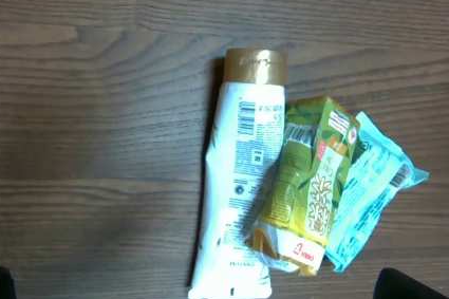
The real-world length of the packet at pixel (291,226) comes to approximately 0.132m.
